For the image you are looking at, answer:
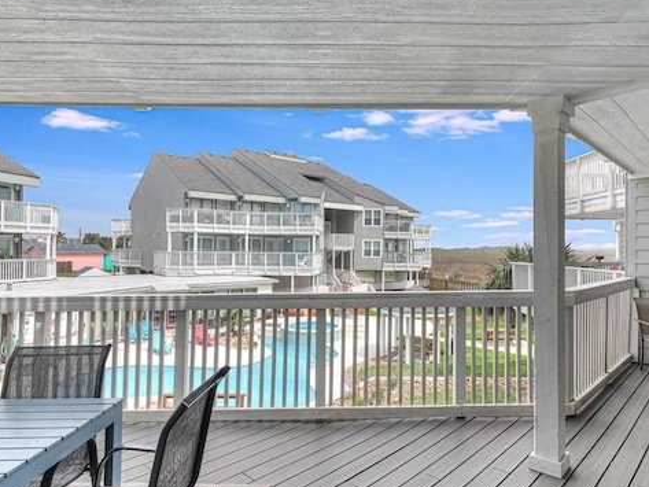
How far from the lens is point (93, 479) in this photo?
1.75 m

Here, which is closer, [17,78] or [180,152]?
[17,78]

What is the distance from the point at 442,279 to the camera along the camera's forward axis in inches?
209

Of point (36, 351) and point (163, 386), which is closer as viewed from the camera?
point (36, 351)

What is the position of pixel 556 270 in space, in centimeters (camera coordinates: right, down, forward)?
(137, 16, 236)

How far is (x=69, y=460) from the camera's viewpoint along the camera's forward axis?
1.92 meters

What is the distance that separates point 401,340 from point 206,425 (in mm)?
1996

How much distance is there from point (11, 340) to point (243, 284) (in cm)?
212

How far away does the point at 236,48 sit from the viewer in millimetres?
1875

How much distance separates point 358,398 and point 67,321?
236cm

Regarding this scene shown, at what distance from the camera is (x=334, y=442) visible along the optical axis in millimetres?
2823

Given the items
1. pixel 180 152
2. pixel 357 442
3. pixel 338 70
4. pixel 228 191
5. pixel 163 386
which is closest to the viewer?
pixel 338 70

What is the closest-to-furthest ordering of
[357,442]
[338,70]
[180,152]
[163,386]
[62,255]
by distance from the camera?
[338,70], [357,442], [163,386], [62,255], [180,152]

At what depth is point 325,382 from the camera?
3245mm

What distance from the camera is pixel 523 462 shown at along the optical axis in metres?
2.46

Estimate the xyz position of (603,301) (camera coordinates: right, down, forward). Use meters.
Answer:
(2.77, 0.57, 3.93)

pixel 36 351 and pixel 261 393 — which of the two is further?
pixel 261 393

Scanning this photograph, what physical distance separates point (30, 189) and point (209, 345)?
4.58 metres

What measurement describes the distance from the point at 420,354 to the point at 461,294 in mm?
634

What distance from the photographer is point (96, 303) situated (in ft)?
10.5

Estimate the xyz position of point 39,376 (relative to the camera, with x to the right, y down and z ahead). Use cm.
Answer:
(-141, 66, 207)

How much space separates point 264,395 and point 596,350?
10.2 ft

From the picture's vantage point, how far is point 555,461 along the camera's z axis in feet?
7.64
